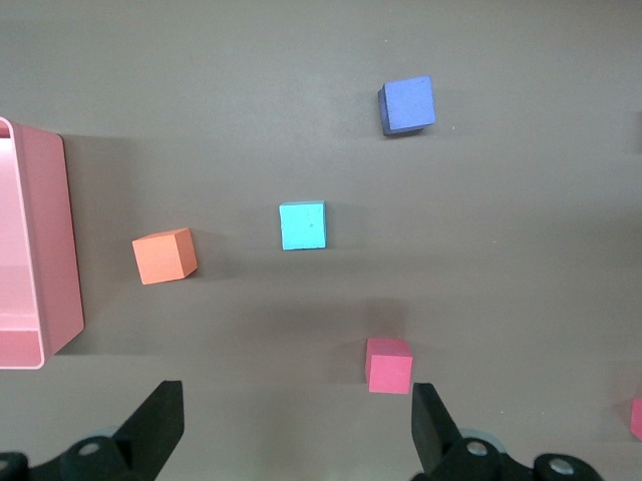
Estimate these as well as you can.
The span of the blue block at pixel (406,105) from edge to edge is 6.7 centimetres.
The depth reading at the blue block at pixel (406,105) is 48.8 centimetres.
